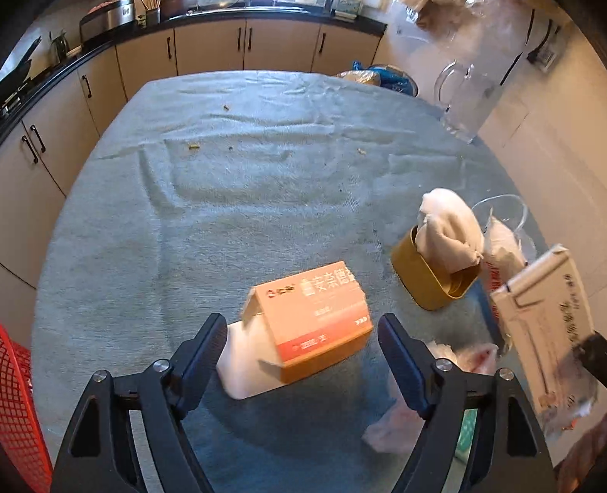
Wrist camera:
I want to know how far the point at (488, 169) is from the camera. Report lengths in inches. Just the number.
12.5
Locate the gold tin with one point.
(432, 278)
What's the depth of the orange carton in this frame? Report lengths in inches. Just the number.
3.9
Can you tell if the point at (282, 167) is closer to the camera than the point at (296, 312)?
No.
